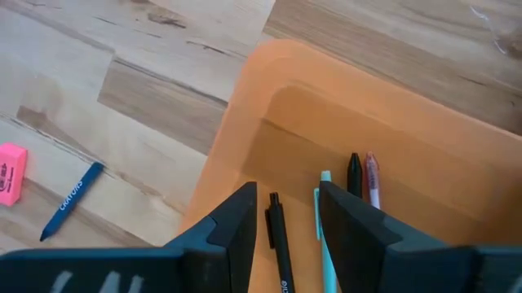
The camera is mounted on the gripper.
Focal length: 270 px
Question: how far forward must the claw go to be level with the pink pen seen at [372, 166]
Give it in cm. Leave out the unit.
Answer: 7.1

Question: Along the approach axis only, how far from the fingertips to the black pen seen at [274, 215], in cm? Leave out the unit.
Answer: 7.2

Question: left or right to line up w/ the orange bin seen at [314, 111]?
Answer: right

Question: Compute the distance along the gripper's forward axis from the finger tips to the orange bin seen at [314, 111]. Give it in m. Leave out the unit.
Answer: 0.092

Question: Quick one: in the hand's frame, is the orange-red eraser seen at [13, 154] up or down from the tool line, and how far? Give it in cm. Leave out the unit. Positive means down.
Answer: 2.6

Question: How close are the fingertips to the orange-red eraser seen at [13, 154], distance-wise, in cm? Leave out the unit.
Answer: 24.8

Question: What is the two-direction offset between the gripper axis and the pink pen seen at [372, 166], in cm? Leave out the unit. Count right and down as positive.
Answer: 6.3, 2.1

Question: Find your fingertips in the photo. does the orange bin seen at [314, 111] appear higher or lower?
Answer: higher

